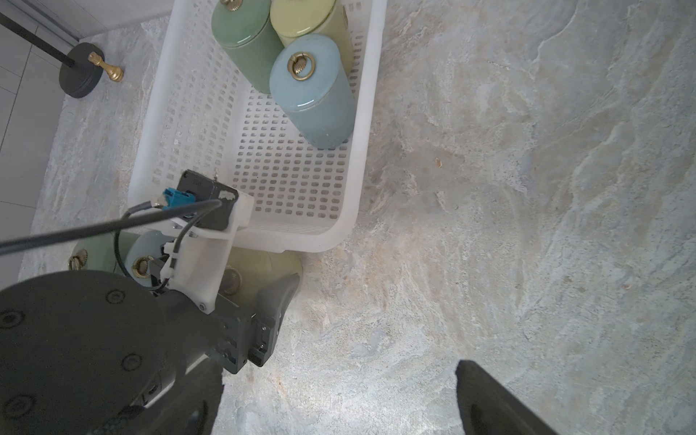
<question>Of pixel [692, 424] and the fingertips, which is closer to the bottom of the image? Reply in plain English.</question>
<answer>Pixel [692, 424] is closer to the bottom edge than the fingertips.</answer>
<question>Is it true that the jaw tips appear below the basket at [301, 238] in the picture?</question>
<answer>Yes.</answer>
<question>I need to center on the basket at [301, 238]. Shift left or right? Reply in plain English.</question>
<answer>With respect to the fingers, the basket at [301, 238] is located on the left.</answer>
